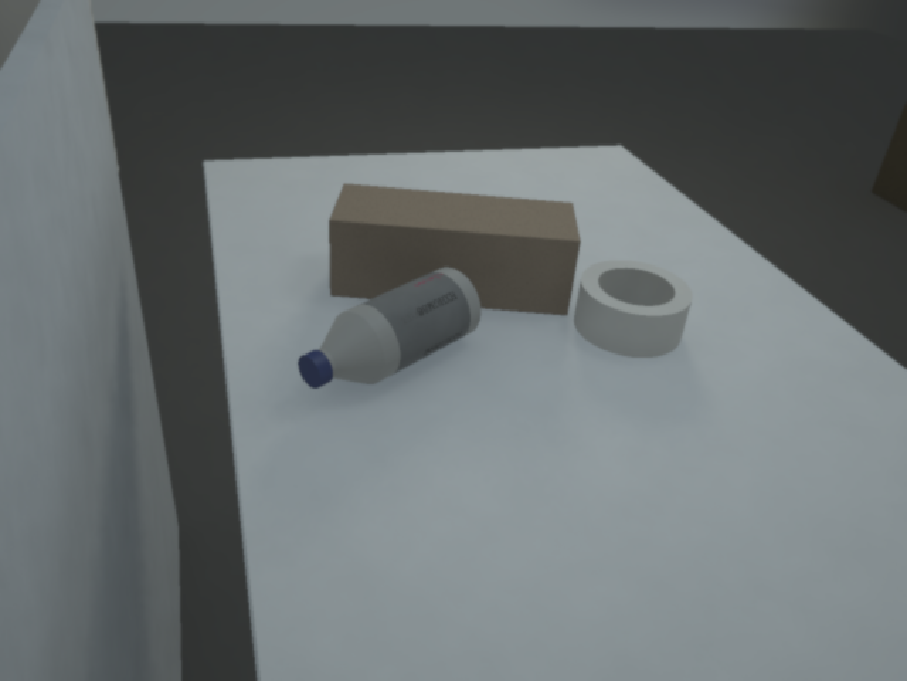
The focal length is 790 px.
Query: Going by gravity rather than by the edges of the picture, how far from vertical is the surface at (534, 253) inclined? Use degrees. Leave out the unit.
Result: 0
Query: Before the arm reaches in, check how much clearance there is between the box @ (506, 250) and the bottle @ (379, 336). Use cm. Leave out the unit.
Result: 2.4
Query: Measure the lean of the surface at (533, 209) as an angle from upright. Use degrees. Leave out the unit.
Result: 90
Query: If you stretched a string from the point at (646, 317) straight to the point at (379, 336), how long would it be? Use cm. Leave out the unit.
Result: 25.7
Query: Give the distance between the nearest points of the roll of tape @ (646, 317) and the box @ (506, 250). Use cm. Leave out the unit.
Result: 0.7
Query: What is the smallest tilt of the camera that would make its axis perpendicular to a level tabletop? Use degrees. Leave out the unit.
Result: 56
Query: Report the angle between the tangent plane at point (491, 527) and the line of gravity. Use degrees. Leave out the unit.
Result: 90
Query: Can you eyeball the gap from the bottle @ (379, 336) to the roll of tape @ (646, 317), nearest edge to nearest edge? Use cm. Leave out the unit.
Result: 10.8
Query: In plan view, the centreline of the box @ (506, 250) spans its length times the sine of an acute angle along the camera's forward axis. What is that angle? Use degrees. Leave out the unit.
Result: 2
